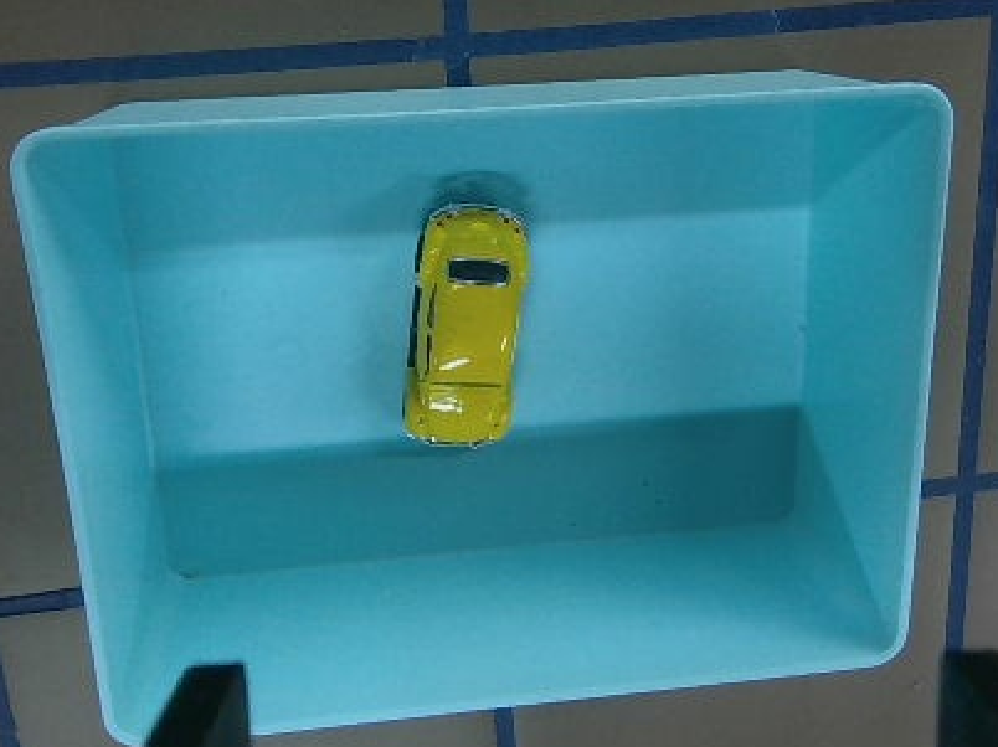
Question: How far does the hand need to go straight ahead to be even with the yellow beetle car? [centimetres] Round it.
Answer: 32 centimetres.

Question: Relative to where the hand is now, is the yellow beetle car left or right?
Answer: Left.

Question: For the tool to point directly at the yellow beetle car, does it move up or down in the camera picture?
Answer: Up.

